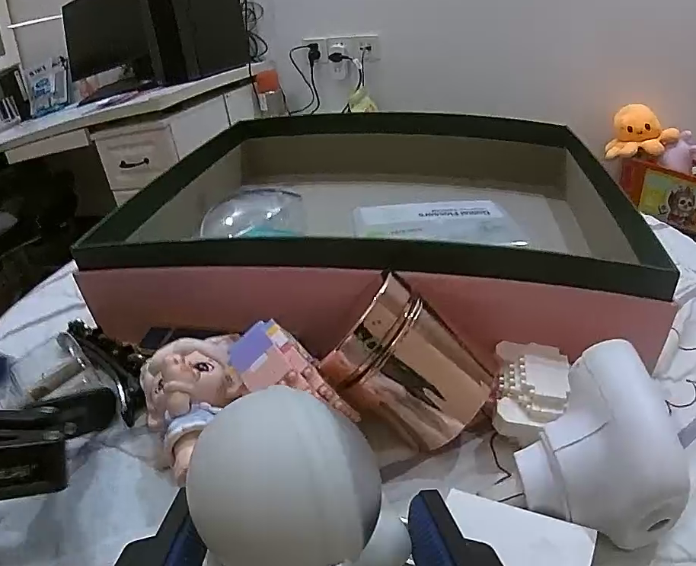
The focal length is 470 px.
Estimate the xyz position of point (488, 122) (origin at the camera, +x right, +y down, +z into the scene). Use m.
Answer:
(0.114, -0.134, 0.357)

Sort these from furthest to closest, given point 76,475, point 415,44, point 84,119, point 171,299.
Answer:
point 415,44 → point 84,119 → point 171,299 → point 76,475

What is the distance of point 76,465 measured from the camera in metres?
0.162

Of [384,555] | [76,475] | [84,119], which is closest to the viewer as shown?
[384,555]

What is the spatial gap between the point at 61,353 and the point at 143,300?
0.069m

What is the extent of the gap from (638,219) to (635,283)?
5.8 centimetres

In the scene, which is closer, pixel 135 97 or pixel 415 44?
pixel 135 97

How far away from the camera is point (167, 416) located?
5.98 inches

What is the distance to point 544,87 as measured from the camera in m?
1.188

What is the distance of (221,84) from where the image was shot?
1.257 m

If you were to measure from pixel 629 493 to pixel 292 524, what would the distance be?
93mm

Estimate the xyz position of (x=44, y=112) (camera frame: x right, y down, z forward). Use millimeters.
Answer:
(-1411, -917, 1837)

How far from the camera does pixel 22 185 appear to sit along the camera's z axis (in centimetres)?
157.9

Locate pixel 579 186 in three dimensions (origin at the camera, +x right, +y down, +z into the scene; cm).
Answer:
(16.3, -7.5, 30.1)

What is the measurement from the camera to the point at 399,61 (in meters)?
1.319

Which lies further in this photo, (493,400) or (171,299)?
(171,299)

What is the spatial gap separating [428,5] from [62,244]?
1710 millimetres

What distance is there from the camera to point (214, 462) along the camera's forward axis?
0.086 metres

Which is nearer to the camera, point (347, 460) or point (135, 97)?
point (347, 460)

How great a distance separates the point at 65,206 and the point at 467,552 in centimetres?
204.2

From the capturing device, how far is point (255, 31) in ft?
4.633

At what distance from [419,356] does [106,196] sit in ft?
7.632

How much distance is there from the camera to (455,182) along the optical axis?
0.372 m
